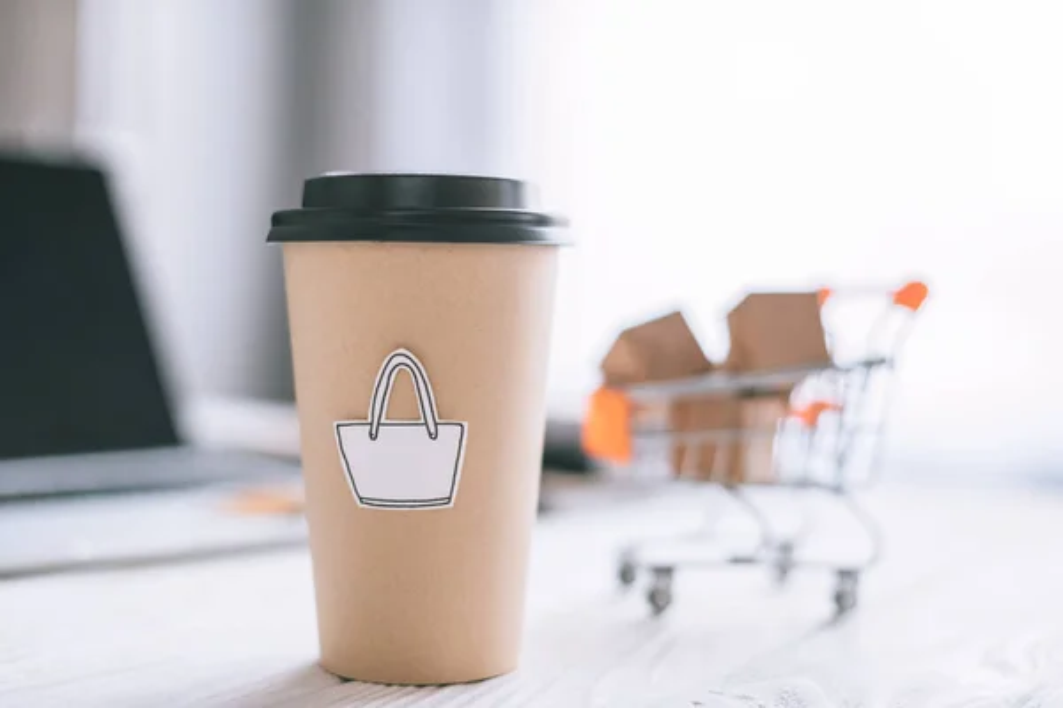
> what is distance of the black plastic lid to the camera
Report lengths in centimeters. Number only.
56.6
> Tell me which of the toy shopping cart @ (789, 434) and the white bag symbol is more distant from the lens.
toy shopping cart
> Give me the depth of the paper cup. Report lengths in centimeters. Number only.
57.5
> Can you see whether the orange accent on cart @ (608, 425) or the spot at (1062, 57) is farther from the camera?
spot at (1062, 57)
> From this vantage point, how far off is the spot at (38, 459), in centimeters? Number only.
93.7
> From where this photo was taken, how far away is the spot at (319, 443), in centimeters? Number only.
58.8
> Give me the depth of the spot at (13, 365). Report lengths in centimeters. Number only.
94.3
